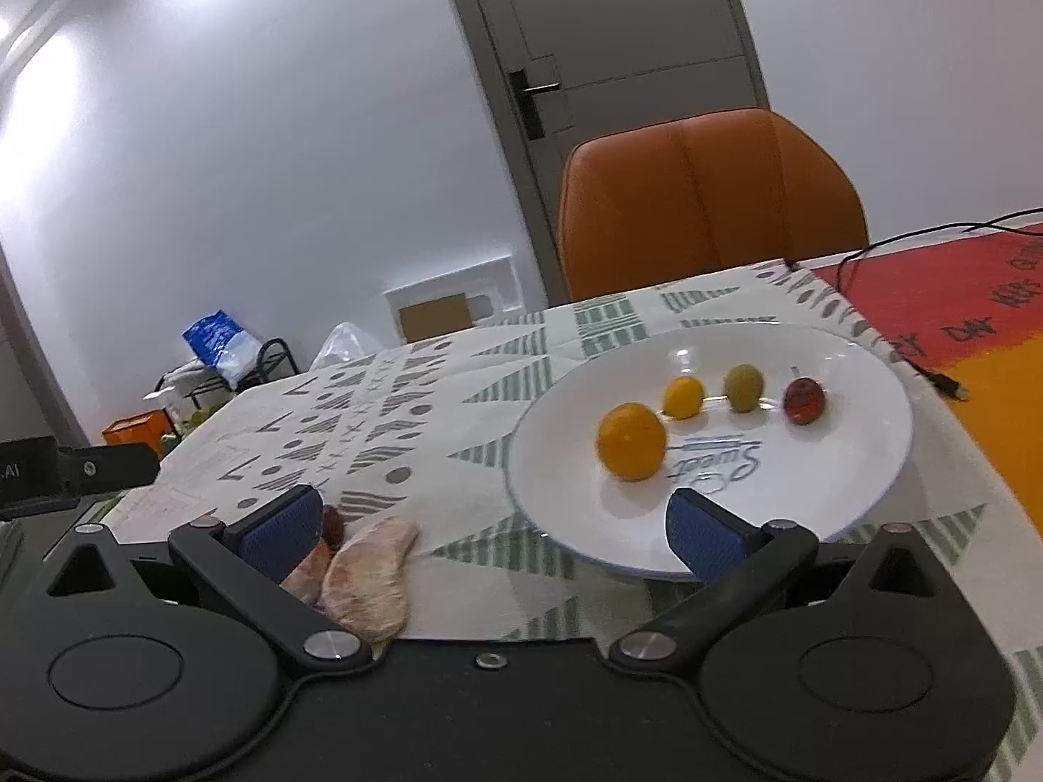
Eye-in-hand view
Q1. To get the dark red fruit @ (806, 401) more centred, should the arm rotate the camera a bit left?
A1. no

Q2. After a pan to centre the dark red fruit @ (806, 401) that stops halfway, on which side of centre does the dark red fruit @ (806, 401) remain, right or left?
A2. right

